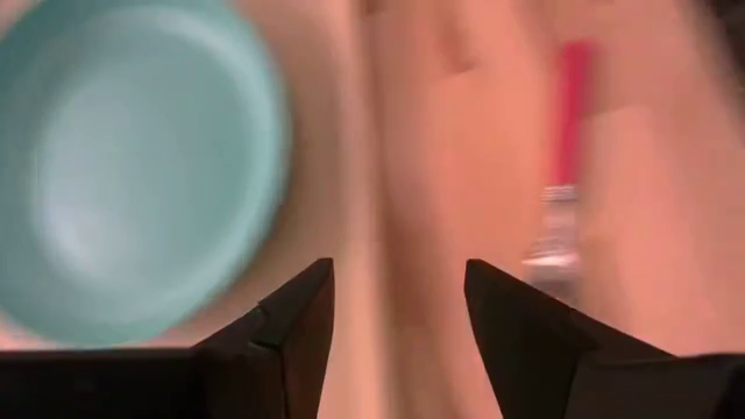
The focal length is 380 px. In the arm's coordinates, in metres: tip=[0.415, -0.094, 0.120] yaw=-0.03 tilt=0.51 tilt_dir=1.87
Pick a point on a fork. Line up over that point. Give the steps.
Fork: pixel (562, 175)
Spot straight below the gripper: (428, 270)
Gap right in the picture ≈ 0.082 m
Gap up in the picture ≈ 0.058 m
Picture right, in the arm's axes = (cos(yaw), sin(yaw)) = (cos(-0.03), sin(-0.03)) = (1.000, -0.030)
Picture up, in the arm's axes = (-sin(yaw), cos(yaw)) = (0.030, 1.000)
Move = gap right × picture right + gap up × picture up = 0.082 × (1.000, -0.030) + 0.058 × (0.030, 1.000) = (0.084, 0.056) m
New position = tip + move = (0.415, -0.094) + (0.084, 0.056) = (0.499, -0.038) m
Distance to move = √(0.084² + 0.056²) = 0.101 m
Lined up before moving (within 0.02 m)? 0.101 ≥ 0.02, so no
